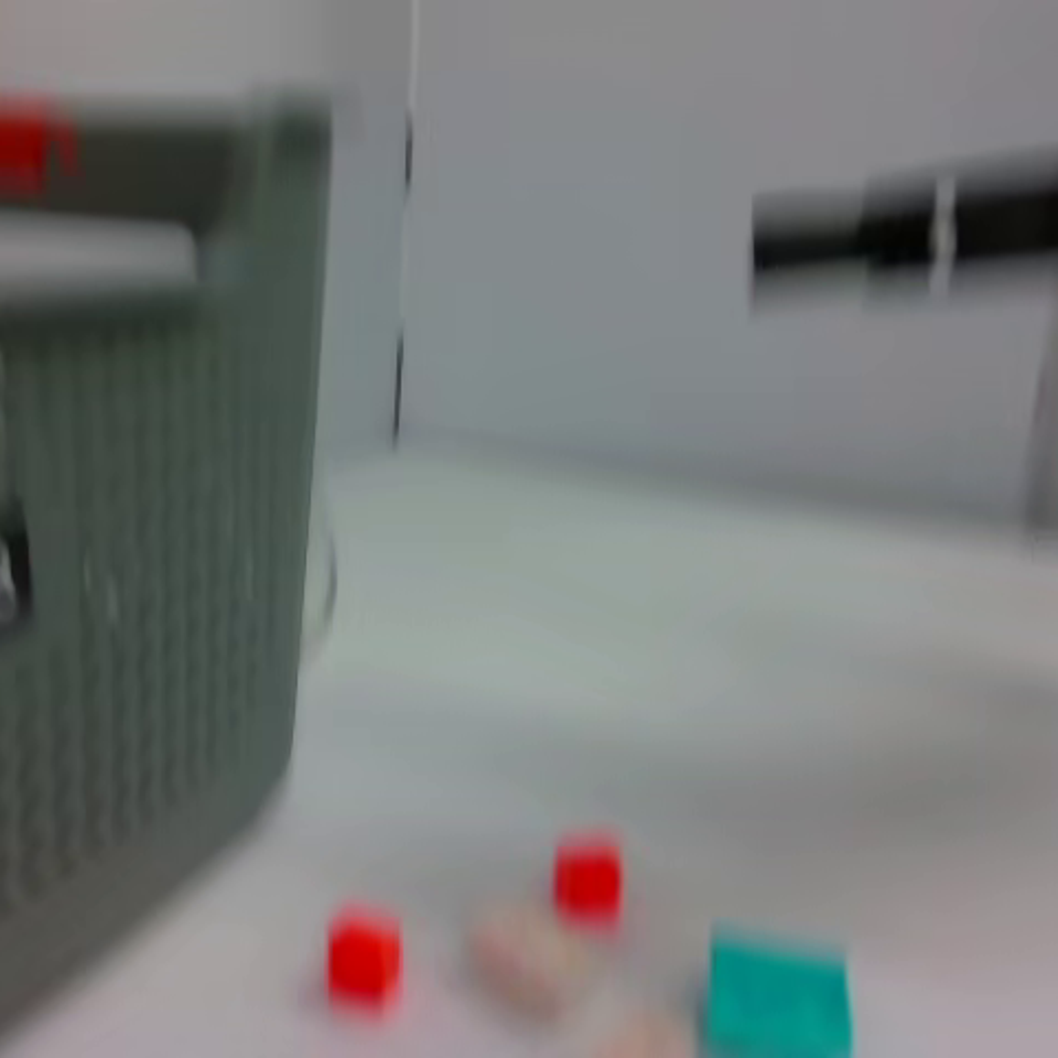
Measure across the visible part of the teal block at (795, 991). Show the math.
True size: about 3.2 cm
Opposite edges: (706, 991), (847, 991)
Apparent size = 847 - 706 = 141 px
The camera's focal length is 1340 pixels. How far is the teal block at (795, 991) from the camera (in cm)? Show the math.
Distance = focal length * true size / apparent size = 1340 * 3.2 / 141 = 30.4 cm
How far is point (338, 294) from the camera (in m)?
0.851
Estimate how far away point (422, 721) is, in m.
0.478
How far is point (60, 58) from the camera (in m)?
0.615
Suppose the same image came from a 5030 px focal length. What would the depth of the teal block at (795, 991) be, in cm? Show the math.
Distance = focal length * true size / apparent size = 5030 * 3.2 / 141 = 114.2 cm
